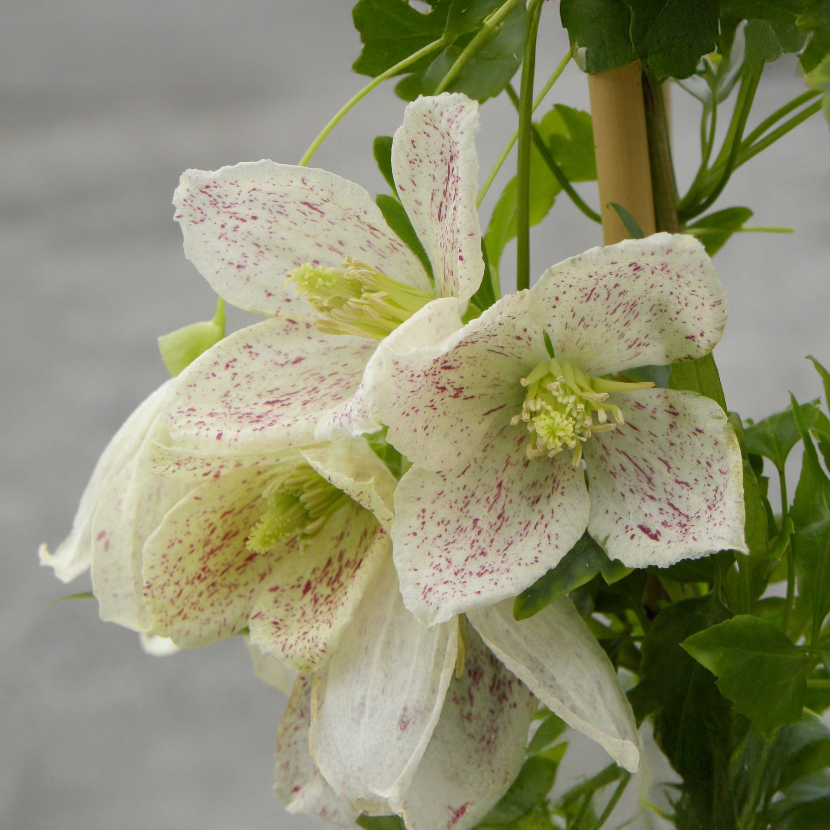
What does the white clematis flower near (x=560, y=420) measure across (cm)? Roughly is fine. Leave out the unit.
6

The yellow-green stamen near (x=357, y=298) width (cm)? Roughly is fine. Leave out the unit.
1

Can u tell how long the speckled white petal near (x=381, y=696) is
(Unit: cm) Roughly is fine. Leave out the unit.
4

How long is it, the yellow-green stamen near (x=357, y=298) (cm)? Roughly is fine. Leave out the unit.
2

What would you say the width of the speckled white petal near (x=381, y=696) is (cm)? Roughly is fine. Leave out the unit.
2

